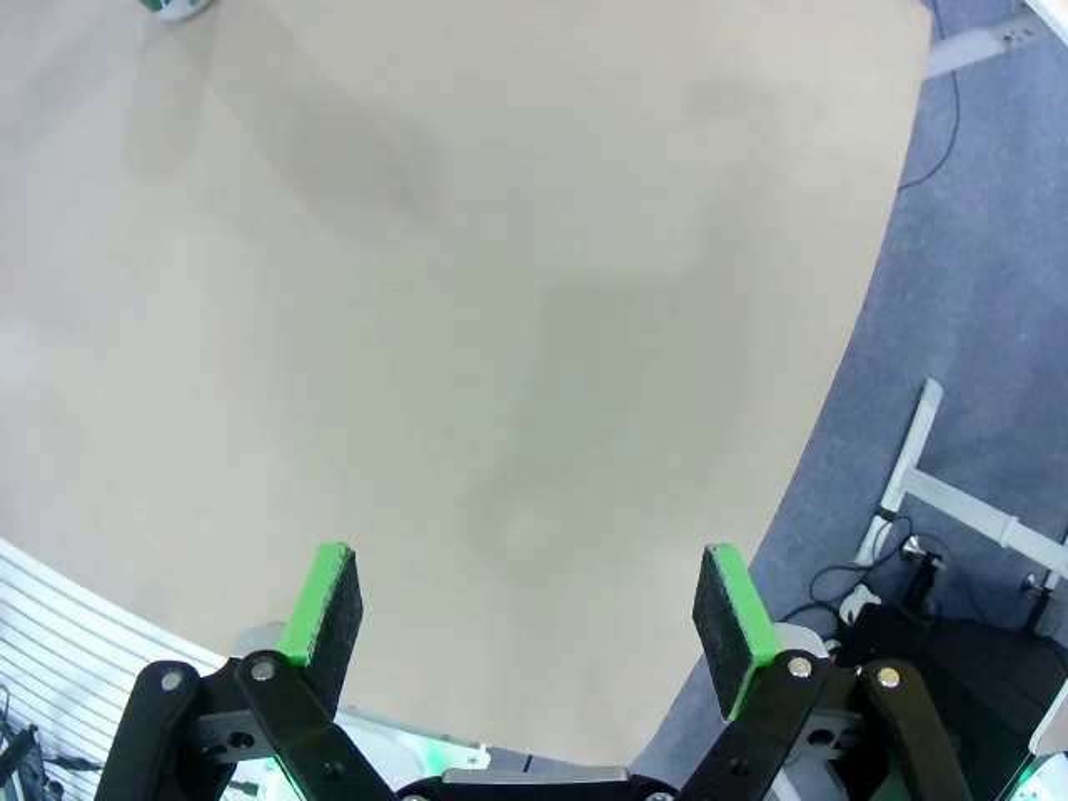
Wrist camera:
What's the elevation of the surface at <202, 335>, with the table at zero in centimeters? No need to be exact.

0

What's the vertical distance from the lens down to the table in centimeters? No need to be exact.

32

